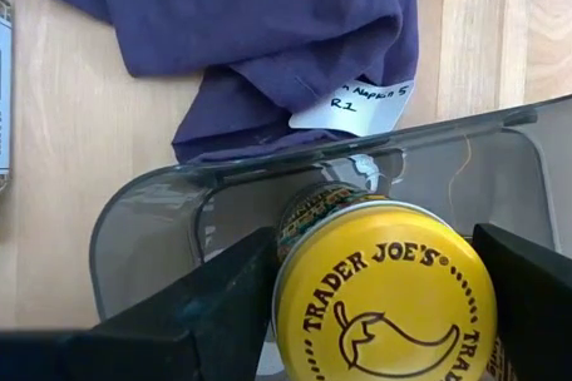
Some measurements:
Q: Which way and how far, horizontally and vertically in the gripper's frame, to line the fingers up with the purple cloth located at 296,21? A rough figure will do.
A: Shift 2 cm left and 6 cm up.
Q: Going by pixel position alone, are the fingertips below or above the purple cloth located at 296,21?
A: The fingertips appear below the purple cloth located at 296,21 in the picture.
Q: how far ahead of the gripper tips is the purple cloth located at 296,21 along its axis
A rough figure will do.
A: About 7 cm, forward only.
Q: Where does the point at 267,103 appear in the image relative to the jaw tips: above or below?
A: The point at 267,103 appears above the jaw tips in the image.
